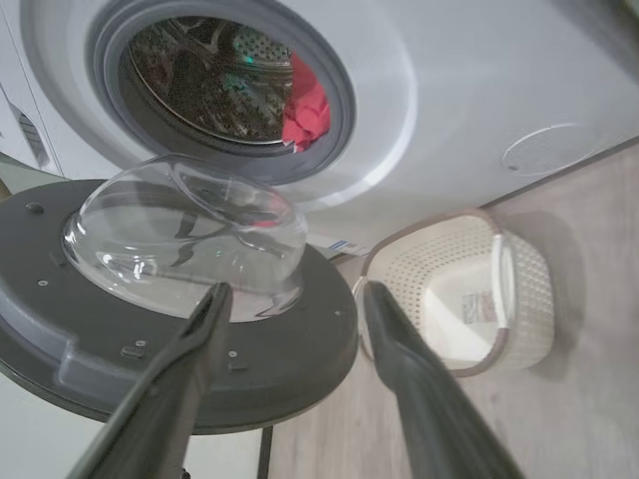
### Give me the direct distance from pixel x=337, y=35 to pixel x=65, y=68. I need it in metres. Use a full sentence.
Taking depth into account, pixel x=337, y=35 and pixel x=65, y=68 are 0.342 metres apart.

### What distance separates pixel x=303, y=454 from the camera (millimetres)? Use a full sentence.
Looking through the camera, pixel x=303, y=454 is about 994 millimetres away.

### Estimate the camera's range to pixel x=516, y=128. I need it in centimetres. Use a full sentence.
Seen from the camera, pixel x=516, y=128 lies at a depth of 44.3 centimetres.

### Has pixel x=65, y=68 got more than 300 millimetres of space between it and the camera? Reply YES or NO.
YES

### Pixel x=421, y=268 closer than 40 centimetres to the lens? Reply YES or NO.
NO

